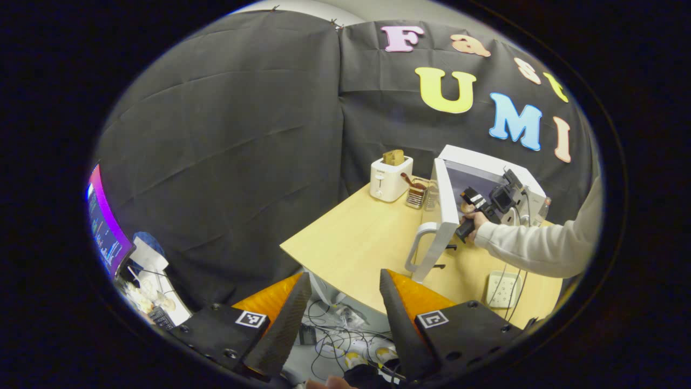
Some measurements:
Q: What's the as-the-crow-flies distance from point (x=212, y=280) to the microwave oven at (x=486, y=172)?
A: In the real scene, point (x=212, y=280) and the microwave oven at (x=486, y=172) are separated by 1364 millimetres, point to point.
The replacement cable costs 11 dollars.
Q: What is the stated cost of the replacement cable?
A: 11 dollars
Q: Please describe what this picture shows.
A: A fisheye view shows a light wooden table holding a white toaster and an open white microwave, with a person's arm reaching in from the right, gripper jaws in the foreground, and colorful letters on a dark backdrop.
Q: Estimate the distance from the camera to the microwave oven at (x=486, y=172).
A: The picture puts the microwave oven at (x=486, y=172) at a depth of 424 millimetres.
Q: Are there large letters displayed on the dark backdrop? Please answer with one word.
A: Yes
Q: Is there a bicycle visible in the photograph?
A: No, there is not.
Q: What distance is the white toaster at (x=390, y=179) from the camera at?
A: From the viewpoint of this photo, the white toaster at (x=390, y=179) is 687 millimetres away.
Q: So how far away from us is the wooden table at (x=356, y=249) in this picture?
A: The scene depth at the wooden table at (x=356, y=249) is 528 millimetres.
